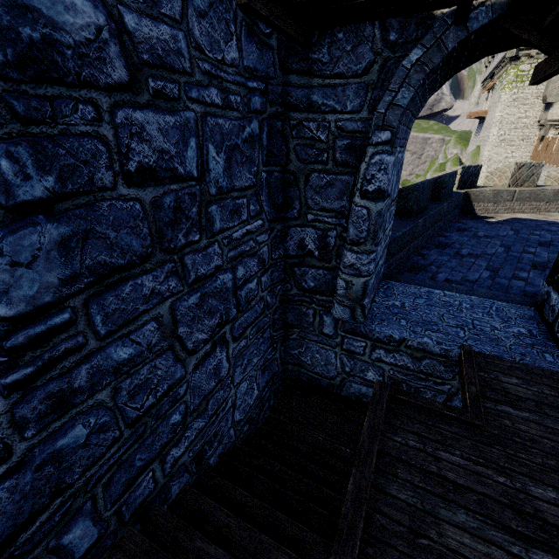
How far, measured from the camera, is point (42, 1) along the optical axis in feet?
5.07

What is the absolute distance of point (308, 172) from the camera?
13.9ft

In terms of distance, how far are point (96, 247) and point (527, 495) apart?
168 inches

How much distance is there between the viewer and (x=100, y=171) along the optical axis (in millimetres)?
1996

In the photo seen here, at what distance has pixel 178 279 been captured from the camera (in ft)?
9.48

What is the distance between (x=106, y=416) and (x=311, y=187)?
3789mm

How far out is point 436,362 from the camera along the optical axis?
4.55 m

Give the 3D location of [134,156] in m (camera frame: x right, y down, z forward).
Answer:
(-1.14, -0.96, 2.20)

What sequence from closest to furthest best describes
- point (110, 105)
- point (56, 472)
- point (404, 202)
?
1. point (110, 105)
2. point (56, 472)
3. point (404, 202)

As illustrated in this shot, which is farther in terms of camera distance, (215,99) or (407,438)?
(407,438)

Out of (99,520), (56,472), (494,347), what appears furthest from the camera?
(494,347)

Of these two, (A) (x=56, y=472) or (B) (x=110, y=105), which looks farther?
(A) (x=56, y=472)

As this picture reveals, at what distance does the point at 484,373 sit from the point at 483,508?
1898 millimetres

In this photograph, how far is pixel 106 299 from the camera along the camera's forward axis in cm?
222

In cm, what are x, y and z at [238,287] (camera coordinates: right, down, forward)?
(-59, 12, 395)

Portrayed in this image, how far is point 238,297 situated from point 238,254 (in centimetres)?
64

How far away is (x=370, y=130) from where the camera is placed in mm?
3631

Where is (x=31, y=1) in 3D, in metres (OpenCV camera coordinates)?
(-1.34, -1.50, 1.50)

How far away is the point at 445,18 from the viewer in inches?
113

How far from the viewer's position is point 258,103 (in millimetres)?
3520

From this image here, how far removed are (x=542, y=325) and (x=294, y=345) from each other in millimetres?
4398

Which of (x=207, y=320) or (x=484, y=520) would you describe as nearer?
(x=484, y=520)

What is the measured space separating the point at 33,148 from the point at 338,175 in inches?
135
